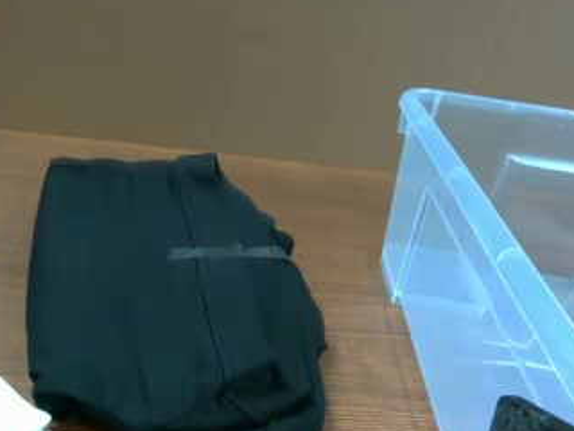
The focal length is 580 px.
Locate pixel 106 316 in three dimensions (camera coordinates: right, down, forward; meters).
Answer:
(-0.098, 0.055, 0.308)

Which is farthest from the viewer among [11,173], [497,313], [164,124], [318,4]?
[164,124]

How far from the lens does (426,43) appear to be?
58.7 centimetres

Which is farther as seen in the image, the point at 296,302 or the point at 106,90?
the point at 106,90

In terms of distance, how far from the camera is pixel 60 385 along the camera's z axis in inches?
10.63

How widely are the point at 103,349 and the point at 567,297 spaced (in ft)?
1.193

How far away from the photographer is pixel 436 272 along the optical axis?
368 mm

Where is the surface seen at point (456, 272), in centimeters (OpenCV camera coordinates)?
(9.2, 3.1, 33.3)

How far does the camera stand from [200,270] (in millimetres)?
348

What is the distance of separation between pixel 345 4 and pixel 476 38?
0.439 ft

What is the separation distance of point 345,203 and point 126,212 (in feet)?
0.788

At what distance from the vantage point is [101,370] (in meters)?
0.279

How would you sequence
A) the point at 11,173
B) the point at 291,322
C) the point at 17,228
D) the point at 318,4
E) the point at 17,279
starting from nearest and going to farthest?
the point at 291,322 < the point at 17,279 < the point at 17,228 < the point at 11,173 < the point at 318,4

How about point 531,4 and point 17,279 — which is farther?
point 531,4

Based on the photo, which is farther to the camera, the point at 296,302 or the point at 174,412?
the point at 296,302

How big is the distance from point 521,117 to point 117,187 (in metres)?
0.305

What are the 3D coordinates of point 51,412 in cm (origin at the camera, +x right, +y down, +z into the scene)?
(-11.6, 9.7, 27.5)

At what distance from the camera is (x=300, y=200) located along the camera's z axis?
556 millimetres

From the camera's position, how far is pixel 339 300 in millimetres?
429

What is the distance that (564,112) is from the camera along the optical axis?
0.464 metres

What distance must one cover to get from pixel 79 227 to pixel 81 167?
0.287ft

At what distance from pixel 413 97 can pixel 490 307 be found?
188 mm

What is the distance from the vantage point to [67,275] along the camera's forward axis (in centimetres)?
33.2
